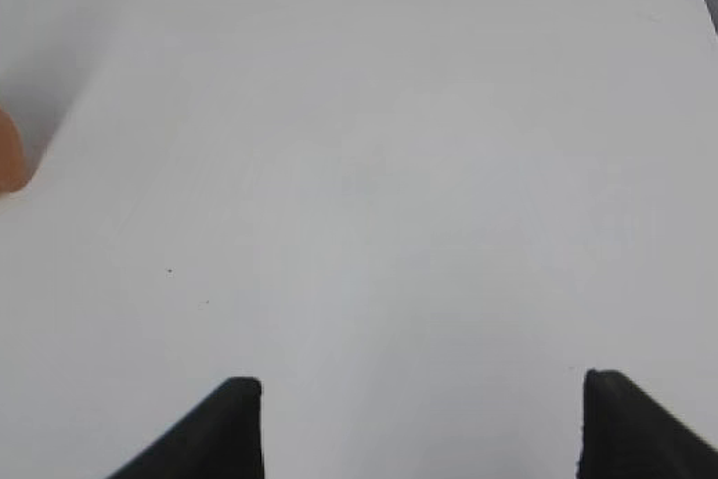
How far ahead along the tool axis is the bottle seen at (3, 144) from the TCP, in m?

About 0.31 m.

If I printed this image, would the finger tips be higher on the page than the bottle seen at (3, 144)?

No.

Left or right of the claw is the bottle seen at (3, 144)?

Left.

